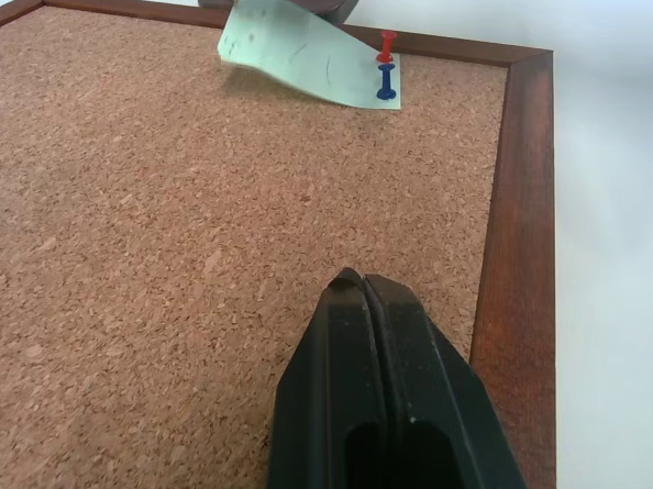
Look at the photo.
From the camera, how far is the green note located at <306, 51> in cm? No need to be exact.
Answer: 19 cm
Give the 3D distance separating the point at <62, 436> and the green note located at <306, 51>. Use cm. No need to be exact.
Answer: 17 cm
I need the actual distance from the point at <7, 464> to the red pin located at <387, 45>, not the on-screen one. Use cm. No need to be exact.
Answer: 19 cm
